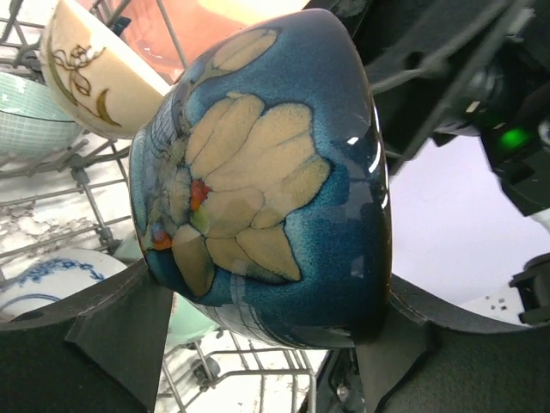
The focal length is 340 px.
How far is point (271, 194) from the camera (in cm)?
7.9
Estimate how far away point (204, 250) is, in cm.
9.0
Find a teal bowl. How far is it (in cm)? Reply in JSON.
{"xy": [35, 126], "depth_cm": 23.6}
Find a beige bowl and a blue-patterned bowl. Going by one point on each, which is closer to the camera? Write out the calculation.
Beige bowl: at (100, 82), depth ≈ 23.2 cm
Blue-patterned bowl: at (260, 197), depth ≈ 8.0 cm
Compare the depths: 8.0 < 23.2
Answer: blue-patterned bowl
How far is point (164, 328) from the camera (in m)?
0.124
